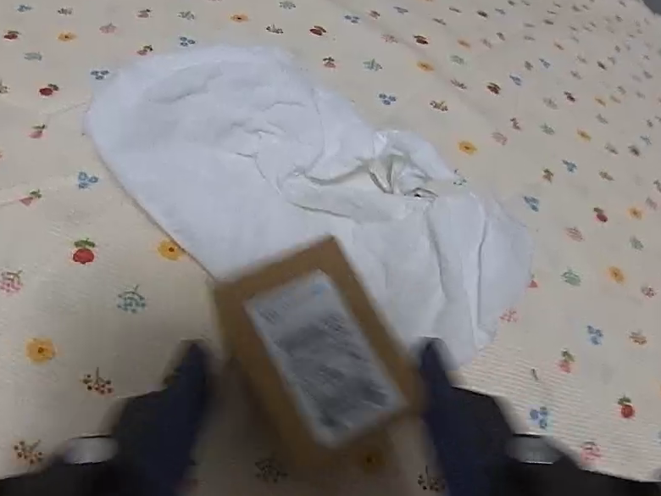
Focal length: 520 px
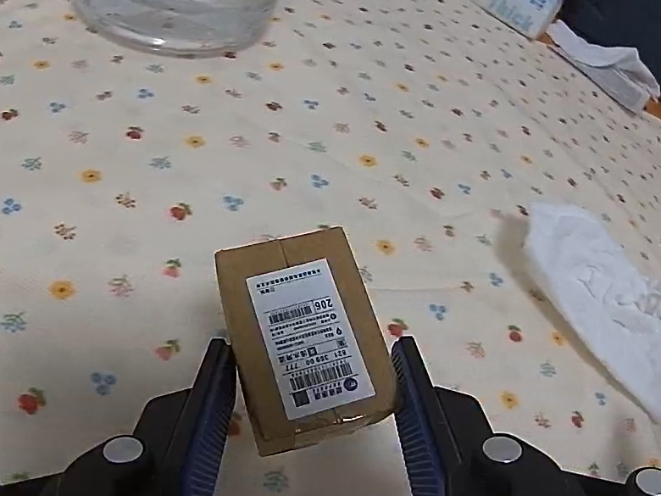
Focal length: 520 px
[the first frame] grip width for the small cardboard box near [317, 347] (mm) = 31
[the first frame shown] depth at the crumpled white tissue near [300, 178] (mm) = 157
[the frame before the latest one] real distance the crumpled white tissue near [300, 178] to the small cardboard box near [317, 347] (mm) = 64
